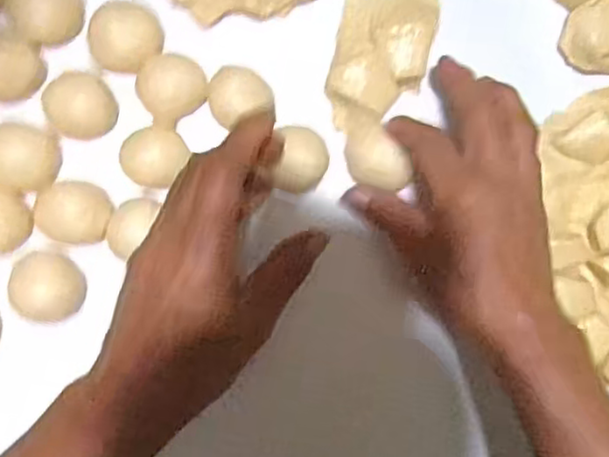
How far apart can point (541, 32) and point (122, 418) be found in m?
0.377

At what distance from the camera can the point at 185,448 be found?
0.500m

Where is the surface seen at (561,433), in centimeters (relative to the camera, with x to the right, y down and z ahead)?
(13.0, 10.3, 35.3)

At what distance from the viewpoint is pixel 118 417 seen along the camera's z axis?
0.330 metres

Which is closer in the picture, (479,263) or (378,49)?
(479,263)

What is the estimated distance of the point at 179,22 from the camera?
49.2 cm

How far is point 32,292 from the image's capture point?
439mm

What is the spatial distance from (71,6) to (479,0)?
0.284 metres

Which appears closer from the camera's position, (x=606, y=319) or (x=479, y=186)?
(x=479, y=186)

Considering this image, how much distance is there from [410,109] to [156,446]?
0.270 metres

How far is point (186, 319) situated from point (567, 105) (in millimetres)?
319

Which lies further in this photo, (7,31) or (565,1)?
(565,1)

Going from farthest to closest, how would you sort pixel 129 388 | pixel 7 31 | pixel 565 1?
pixel 565 1
pixel 7 31
pixel 129 388

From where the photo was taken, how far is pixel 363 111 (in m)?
0.463

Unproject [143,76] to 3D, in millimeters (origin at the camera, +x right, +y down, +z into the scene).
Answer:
(-100, -95, 436)

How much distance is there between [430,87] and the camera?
48.2 centimetres

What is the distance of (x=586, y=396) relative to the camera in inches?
14.09

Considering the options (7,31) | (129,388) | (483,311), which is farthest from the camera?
(7,31)

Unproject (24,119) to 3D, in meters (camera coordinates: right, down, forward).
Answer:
(-0.175, -0.069, 0.444)

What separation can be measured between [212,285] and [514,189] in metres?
0.186

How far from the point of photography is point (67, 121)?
437 millimetres

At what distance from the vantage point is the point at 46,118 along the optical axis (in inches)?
17.44

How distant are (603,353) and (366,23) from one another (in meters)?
0.277
